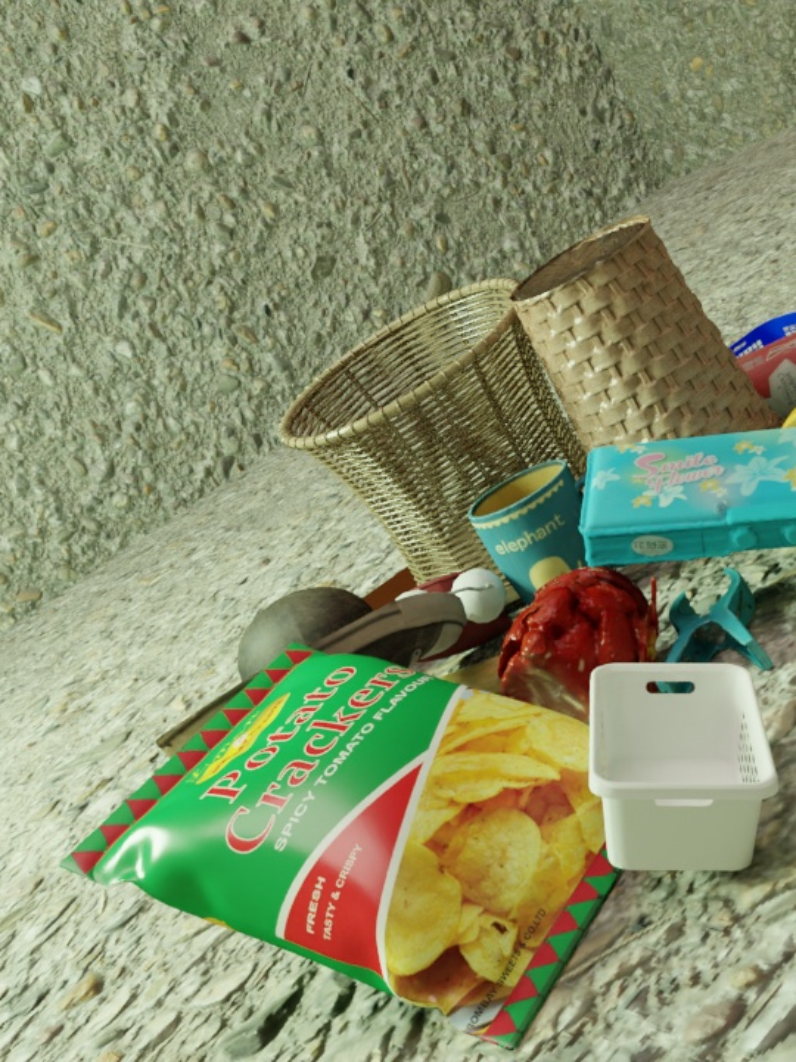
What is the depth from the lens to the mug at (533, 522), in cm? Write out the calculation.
Opposite edges: (483, 545), (582, 483)
Actual size parallel to the image plane ≈ 8.6 cm
Size in the image = √((582 − 483)² + (545 − 483)²) = 117 px
Focal length ≈ 1350 px
Depth = focal length × actual size / size in the image = 1350 × 8.6 / 117 = 99.2 cm
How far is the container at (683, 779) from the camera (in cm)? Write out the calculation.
Opposite edges: (683, 663), (683, 869)
Actual size parallel to the image plane ≈ 9.7 cm
Size in the image = 869 − 663 = 206 px
Depth = focal length × actual size / size in the image = 1350 × 9.7 / 206 = 63.6 cm
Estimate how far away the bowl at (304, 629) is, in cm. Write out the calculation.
Opposite edges: (238, 669), (364, 600)
Actual size parallel to the image plane ≈ 11.7 cm
Size in the image = √((364 − 238)² + (669 − 600)²) = 144 px
Depth = focal length × actual size / size in the image = 1350 × 11.7 / 144 = 109.7 cm
